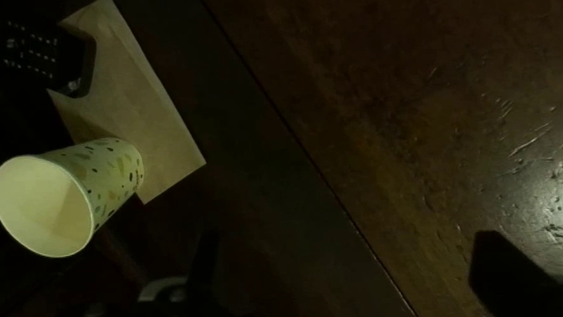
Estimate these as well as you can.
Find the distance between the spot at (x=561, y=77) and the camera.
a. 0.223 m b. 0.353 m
b

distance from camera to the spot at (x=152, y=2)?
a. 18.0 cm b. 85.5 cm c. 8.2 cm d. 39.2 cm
d

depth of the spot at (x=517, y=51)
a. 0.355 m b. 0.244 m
a

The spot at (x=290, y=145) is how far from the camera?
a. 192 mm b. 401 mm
b

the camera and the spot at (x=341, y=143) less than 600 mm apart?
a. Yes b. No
a

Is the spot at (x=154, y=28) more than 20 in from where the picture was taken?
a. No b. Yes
a

